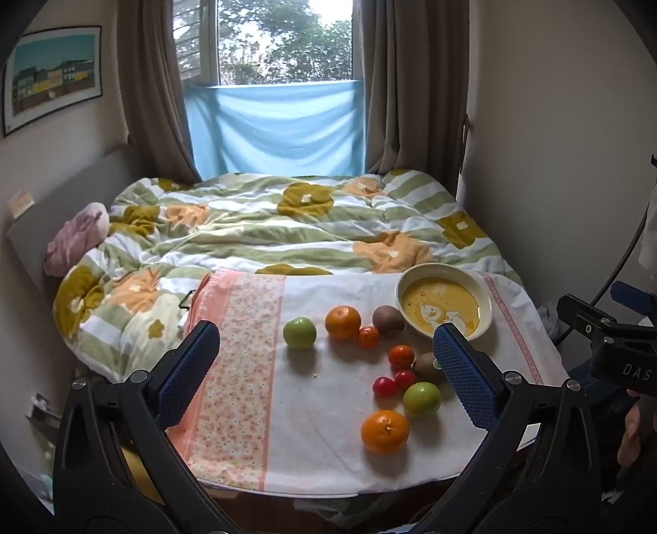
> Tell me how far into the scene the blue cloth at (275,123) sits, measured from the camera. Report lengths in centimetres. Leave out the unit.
142.0
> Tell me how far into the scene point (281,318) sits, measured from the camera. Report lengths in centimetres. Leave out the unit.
43.8
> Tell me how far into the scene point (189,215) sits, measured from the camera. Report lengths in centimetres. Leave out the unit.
103.0
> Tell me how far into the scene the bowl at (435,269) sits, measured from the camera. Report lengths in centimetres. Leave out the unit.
50.0
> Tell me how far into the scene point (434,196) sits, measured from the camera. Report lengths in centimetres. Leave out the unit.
112.5
